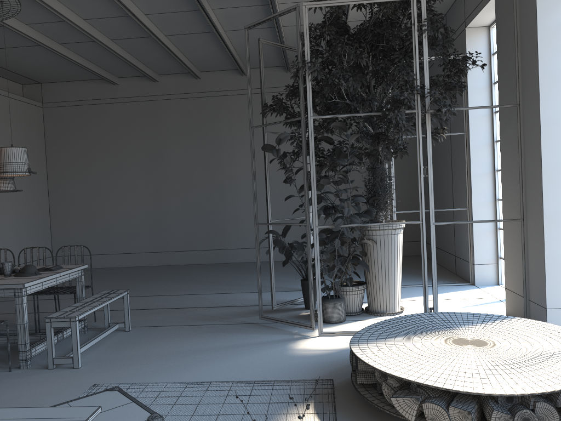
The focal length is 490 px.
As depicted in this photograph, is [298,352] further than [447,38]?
No

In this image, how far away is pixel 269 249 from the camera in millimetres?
6026

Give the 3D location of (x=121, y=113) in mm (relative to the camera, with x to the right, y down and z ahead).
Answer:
(-3619, -2206, 11084)

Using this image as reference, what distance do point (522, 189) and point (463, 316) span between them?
1559 mm

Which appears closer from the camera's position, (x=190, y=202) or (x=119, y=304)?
(x=119, y=304)

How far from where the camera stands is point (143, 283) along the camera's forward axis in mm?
8812

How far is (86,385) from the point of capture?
4.00m

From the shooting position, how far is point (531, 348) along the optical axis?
3.24m

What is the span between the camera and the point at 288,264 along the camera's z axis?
1031 centimetres

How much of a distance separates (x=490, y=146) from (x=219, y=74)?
620 centimetres

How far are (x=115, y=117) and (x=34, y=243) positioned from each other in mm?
3298

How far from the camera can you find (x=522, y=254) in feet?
15.9

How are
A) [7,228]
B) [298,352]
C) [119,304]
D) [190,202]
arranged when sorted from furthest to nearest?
[190,202], [7,228], [119,304], [298,352]

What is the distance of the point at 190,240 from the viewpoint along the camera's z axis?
11.1m

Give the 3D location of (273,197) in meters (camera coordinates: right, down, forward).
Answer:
(-0.15, -0.29, 10.89)

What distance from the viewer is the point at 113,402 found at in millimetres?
2855

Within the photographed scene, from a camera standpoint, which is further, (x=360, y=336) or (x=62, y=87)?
(x=62, y=87)

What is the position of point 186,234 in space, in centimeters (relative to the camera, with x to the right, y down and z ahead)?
(-214, 54, 1107)

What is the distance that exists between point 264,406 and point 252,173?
2798 mm

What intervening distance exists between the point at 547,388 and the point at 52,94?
37.6ft

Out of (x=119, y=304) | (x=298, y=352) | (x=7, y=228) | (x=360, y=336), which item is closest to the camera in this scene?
(x=360, y=336)

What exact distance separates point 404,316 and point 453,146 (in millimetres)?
4592

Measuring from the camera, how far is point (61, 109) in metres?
11.2
